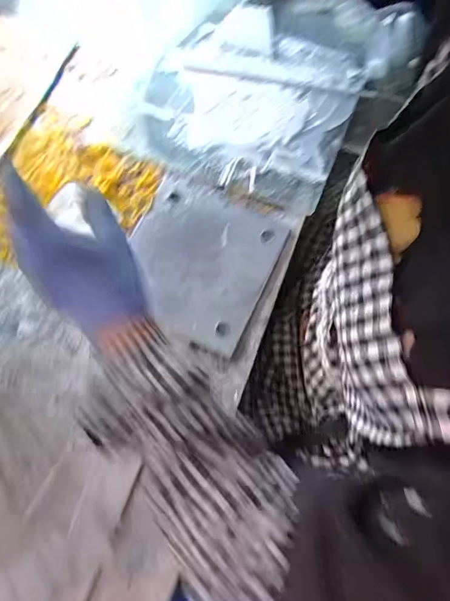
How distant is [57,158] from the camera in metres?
0.57

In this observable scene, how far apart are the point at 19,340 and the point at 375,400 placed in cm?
42.7

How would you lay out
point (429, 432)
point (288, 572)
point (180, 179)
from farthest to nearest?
point (180, 179)
point (288, 572)
point (429, 432)

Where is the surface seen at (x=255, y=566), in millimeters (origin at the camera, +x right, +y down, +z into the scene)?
(18, 163, 241)

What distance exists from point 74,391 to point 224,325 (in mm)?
198

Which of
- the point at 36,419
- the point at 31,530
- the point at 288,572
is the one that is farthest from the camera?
the point at 36,419

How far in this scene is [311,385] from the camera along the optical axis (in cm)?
48.4

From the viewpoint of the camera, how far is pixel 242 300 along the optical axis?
0.50 meters

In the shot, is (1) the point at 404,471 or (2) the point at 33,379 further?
(2) the point at 33,379

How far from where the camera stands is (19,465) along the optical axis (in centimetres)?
45.4

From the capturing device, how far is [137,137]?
1.864 ft

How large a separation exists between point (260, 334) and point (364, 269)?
0.23 meters

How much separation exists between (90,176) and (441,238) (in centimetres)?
47.0

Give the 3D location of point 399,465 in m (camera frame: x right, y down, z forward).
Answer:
(0.112, 0.105, 0.249)

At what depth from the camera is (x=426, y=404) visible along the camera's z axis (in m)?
0.21

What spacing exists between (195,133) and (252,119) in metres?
0.09

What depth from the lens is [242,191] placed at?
21.18 inches

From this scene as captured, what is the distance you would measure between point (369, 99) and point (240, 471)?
549mm

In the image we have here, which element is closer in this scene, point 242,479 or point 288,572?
point 288,572

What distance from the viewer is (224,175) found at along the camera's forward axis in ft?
1.80

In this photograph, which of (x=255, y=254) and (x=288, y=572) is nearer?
(x=288, y=572)

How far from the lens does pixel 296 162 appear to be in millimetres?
546

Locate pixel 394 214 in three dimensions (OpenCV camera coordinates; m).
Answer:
(0.113, -0.057, 0.261)
